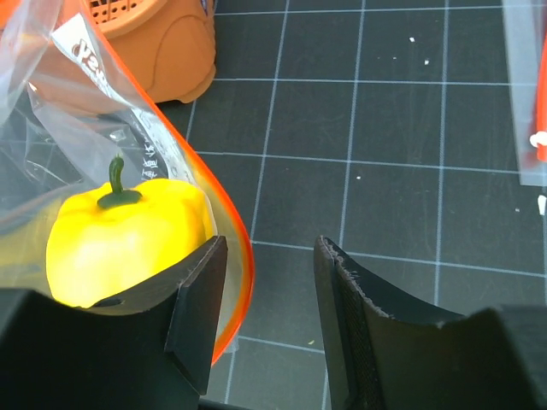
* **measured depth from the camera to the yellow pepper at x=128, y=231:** 132 mm.
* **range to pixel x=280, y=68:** 445 mm.
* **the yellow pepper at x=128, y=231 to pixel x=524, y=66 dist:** 467 mm.
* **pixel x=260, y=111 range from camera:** 436 mm.
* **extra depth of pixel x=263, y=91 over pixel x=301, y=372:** 86 mm.
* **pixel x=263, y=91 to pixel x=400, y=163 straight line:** 198 mm.
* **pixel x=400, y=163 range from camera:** 388 mm.
